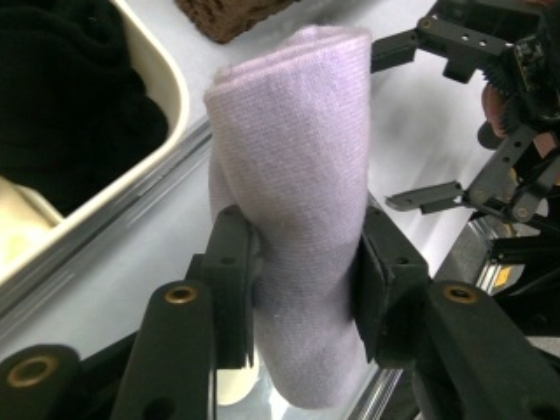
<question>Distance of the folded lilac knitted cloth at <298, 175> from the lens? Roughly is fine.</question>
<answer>Estimated at 8 centimetres.</answer>
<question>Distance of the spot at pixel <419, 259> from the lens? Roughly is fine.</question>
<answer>Estimated at 8 centimetres.</answer>
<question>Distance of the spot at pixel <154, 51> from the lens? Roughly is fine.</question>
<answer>Estimated at 13 centimetres.</answer>
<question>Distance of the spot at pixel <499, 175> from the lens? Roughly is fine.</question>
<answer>Estimated at 20 centimetres.</answer>
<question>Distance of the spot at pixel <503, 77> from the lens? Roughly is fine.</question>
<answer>Estimated at 22 centimetres.</answer>
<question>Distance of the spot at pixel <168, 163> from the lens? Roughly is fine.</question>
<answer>Estimated at 20 centimetres.</answer>
